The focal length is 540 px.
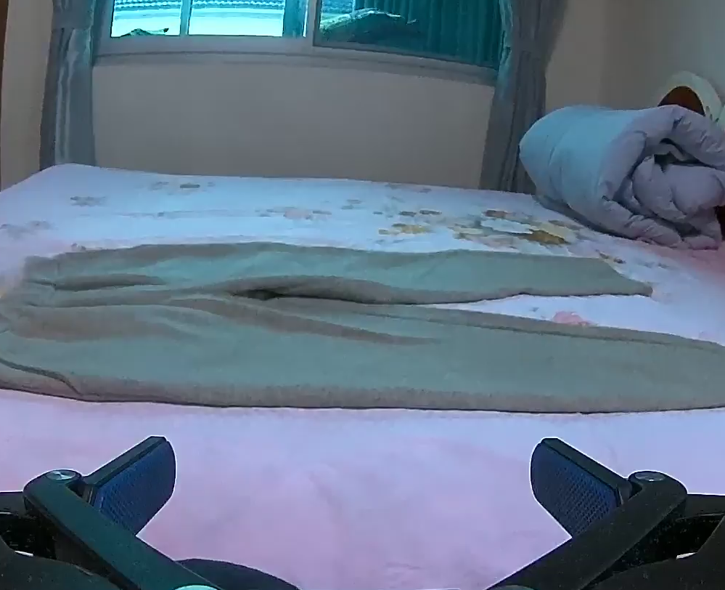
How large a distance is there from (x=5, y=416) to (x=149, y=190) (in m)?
0.99

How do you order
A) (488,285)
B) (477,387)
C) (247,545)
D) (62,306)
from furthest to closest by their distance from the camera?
(488,285) > (62,306) > (477,387) > (247,545)

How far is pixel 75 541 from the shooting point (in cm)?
6.9

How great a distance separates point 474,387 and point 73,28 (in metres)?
1.84

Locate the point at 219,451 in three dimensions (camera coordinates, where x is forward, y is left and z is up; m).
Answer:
(0.312, 0.086, -0.094)

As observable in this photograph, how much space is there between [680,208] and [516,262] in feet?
2.08

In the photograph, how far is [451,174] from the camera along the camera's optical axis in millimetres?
2037

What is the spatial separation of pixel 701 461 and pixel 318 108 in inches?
70.10

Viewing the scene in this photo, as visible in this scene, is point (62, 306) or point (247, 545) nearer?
point (247, 545)

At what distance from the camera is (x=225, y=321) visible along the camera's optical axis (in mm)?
476

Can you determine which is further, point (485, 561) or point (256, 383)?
point (256, 383)

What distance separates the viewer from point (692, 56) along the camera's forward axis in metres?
1.40

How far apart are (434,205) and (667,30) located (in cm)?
118.2

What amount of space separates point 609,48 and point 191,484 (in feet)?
7.43

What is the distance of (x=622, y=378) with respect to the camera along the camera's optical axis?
0.45 metres

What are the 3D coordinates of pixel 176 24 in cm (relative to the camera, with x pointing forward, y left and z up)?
(180.3, 70.2, 103.7)

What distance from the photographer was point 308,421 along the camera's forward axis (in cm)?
35.4

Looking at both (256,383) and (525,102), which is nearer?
(256,383)

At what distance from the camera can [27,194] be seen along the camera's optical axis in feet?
3.31

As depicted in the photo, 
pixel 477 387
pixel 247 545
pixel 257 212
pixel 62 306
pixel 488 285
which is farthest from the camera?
pixel 257 212

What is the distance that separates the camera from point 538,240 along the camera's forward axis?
987mm

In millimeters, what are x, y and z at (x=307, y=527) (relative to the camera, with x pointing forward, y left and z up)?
(262, 28, -120)

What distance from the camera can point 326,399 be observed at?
378mm
